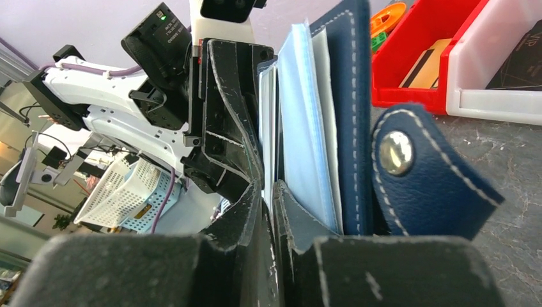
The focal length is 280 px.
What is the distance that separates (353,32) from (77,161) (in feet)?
3.06

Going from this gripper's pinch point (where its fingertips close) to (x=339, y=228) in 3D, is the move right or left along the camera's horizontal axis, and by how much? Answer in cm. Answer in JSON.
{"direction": "right", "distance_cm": 2.6}

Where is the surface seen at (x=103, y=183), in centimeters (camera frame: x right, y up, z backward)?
(-60.4, -10.7, -99.6)

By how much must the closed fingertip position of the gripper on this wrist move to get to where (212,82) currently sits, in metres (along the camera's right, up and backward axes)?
(-0.045, 0.075, -0.074)

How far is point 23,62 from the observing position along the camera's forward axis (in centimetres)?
67.7

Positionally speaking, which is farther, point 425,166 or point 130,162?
point 130,162

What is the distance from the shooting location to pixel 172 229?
76.8 centimetres

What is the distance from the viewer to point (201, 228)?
2.116ft

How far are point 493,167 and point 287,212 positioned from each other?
276 millimetres

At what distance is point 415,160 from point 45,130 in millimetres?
928

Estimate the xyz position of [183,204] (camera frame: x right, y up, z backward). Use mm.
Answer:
(-258, -149, -823)

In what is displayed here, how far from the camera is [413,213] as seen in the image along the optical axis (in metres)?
0.08

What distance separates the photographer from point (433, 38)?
420 mm

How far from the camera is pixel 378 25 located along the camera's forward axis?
556 millimetres

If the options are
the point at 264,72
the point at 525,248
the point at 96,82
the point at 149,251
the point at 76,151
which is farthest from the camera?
the point at 76,151

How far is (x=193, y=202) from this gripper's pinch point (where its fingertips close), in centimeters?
66.7

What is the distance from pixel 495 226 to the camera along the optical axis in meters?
0.24

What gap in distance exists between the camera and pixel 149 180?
86.6cm

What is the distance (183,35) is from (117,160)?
96.7 cm

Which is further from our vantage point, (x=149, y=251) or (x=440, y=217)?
(x=440, y=217)

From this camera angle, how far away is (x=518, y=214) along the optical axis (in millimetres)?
234

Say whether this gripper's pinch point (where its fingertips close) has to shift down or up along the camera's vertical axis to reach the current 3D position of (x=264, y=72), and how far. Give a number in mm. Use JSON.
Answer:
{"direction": "up", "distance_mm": 63}

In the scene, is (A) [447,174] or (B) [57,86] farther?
(B) [57,86]

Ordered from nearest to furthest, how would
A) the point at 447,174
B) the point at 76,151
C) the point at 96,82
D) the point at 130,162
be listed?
the point at 447,174 < the point at 96,82 < the point at 76,151 < the point at 130,162

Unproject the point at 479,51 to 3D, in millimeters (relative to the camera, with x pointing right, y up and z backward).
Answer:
(226, 111, -295)

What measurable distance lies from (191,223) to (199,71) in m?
0.55

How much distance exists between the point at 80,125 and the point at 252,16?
0.46m
